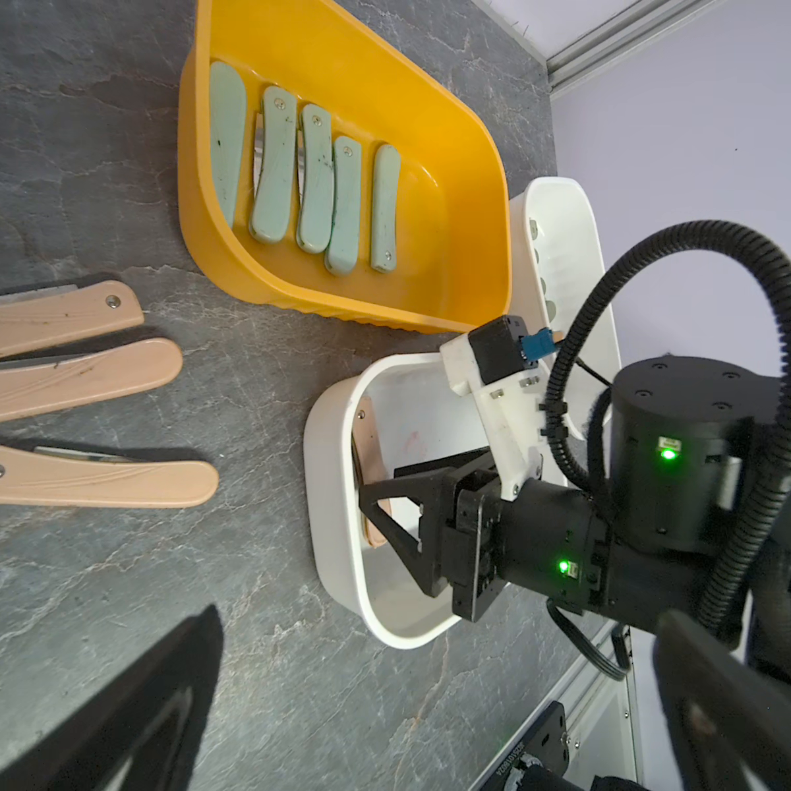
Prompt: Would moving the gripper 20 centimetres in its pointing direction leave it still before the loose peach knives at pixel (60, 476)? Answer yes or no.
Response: No.

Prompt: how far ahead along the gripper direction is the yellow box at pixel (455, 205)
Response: Estimated 35.6 centimetres.

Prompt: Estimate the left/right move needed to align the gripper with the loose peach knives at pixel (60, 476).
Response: About 15.9 centimetres left, I think.

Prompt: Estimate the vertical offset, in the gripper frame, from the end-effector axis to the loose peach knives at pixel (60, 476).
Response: Move the gripper 3.1 centimetres down.

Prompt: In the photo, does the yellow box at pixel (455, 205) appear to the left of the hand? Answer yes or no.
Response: No.

